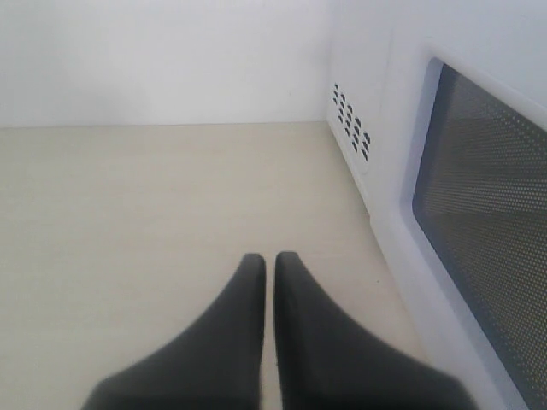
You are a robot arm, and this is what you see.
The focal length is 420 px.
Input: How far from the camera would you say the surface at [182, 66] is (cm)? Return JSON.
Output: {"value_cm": 60.6}
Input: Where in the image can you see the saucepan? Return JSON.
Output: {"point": null}
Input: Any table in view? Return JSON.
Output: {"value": true}
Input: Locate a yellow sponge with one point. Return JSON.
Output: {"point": null}
